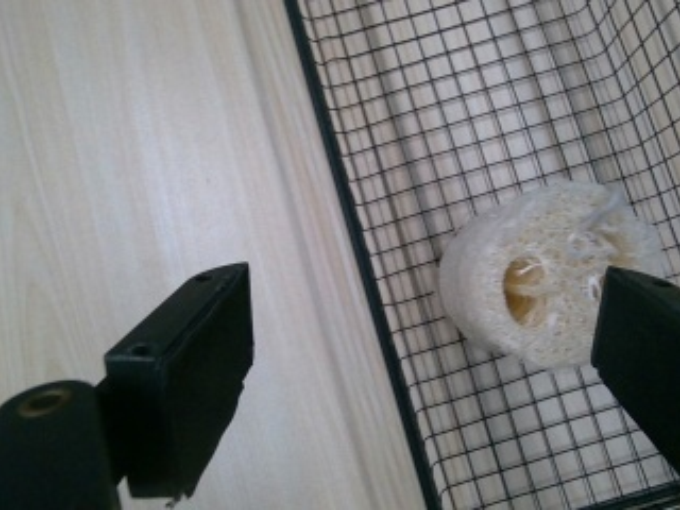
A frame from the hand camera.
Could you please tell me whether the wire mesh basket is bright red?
No, the wire mesh basket is black.
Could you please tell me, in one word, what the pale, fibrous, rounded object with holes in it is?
Loofah
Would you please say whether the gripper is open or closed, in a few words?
The gripper is open.
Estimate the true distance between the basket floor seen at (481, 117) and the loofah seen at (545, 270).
4.6 in
